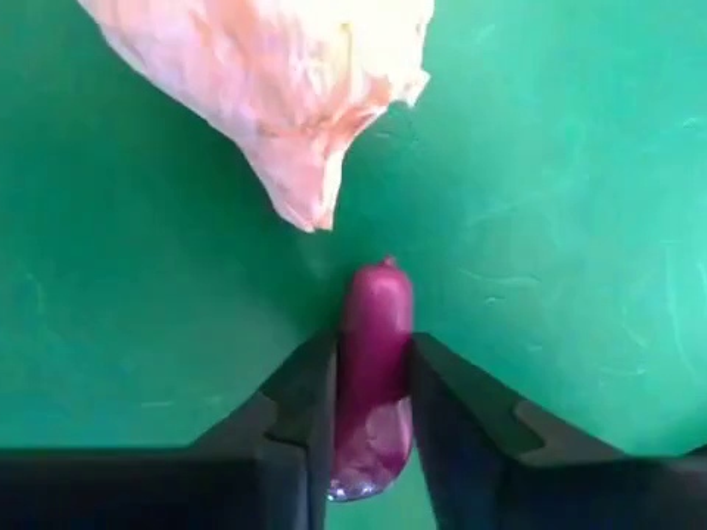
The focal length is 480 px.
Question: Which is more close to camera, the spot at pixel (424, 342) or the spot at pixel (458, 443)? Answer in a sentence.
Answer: Between the spot at pixel (424, 342) and the spot at pixel (458, 443), the lens is nearest to the spot at pixel (458, 443).

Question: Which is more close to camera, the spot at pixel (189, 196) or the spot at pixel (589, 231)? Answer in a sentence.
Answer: Between the spot at pixel (189, 196) and the spot at pixel (589, 231), the lens is nearest to the spot at pixel (189, 196).

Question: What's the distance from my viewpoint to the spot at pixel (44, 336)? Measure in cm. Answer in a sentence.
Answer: The spot at pixel (44, 336) is at a depth of 9.4 centimeters.

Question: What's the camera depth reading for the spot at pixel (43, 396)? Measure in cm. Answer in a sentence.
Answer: Looking through the camera, the spot at pixel (43, 396) is about 10.0 centimeters away.

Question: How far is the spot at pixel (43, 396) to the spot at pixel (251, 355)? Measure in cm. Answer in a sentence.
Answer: The distance separating the spot at pixel (43, 396) and the spot at pixel (251, 355) is roughly 4.5 centimeters.

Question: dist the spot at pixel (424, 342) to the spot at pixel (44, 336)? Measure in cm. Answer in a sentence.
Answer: A string stretched from the spot at pixel (424, 342) to the spot at pixel (44, 336) would measure 7.8 centimeters.

